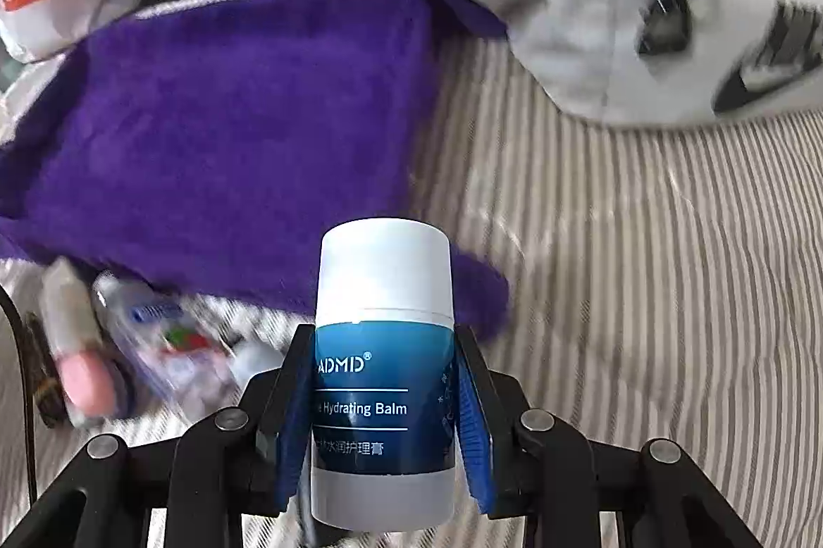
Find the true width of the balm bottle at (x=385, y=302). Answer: 1.2 inches
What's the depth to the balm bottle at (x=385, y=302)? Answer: 3.7 inches
